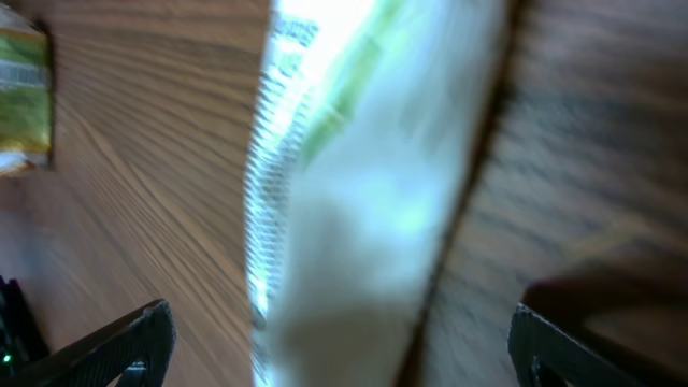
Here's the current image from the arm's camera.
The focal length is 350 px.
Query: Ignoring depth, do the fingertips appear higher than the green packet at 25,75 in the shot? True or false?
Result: False.
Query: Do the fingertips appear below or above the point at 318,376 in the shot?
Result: Above.
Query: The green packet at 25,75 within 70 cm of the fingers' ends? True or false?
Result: True.
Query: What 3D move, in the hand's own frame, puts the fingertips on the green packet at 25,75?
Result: Left by 26.2 cm, up by 4.0 cm, forward by 22.5 cm.
